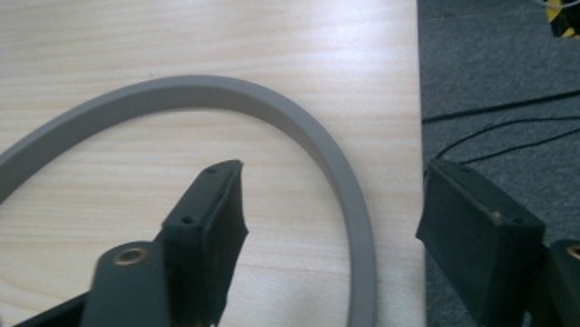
Query: What is the distance between the camera and the point at column 193, row 261? Roughly is fine. Tell me briefly.
Result: It's roughly 7 centimetres from the lens.
Query: What depth does the camera see the point at column 492, row 319 at? Roughly is fine. Tell me briefly.
Result: It's roughly 7 centimetres from the lens.
Query: Depth of the point at column 76, row 236 from the viewer? Roughly is fine. Tell me briefly.
Result: I'd estimate 17 centimetres.
Query: depth from camera for the point at column 534, row 75
Roughly is fine. Tell me briefly.
Result: Its depth is about 94 centimetres.
Query: what's the gap in depth from the point at column 321, row 326 to the point at column 218, row 70
Roughly is fine. Tell me briefly.
Result: by 9 centimetres
